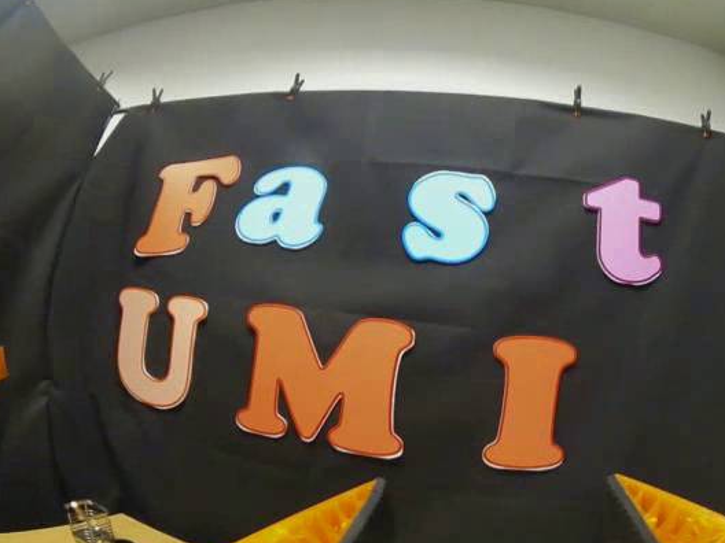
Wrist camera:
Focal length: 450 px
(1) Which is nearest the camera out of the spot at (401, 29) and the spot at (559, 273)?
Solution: It looks like the spot at (559, 273) is nearer.
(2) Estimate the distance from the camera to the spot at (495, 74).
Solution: The depth is 2.25 m.
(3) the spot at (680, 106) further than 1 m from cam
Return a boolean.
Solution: True
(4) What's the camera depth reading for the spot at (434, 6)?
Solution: It's about 2.37 m away.
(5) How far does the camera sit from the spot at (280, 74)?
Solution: Maybe 2.38 m.
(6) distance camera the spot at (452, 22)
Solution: I'd estimate 2.33 m.
